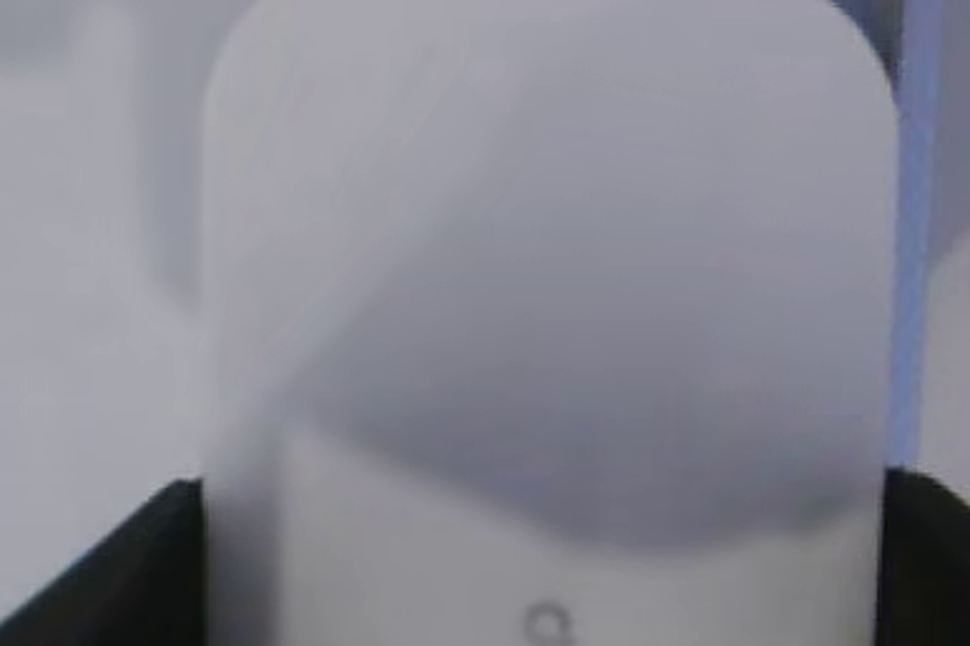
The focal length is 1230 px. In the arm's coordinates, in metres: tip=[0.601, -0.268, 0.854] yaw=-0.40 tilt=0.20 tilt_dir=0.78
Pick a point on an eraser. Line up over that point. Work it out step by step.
Eraser: at (551, 368)
Going straight down, the gripper lands at: (544, 552)
Offset right in the image ≈ 0.000 m
Offset up in the image ≈ 0.022 m
Image right, in the arm's axes = (cos(yaw), sin(yaw)) = (cos(-0.40), sin(-0.40)) = (0.921, -0.389)
Image up, in the arm's axes = (-sin(yaw), cos(yaw)) = (0.389, 0.921)
Move = offset right · image right + offset up · image up = 0.000 · (0.921, -0.389) + 0.022 · (0.389, 0.921) = (0.009, 0.020) m
Target = tip + move = (0.601, -0.268) + (0.009, 0.020) = (0.610, -0.248) m
Distance to move = √(0.009² + 0.020²) = 0.022 m
Already lined up (within 0.02 m)? 0.022 ≥ 0.02, so no
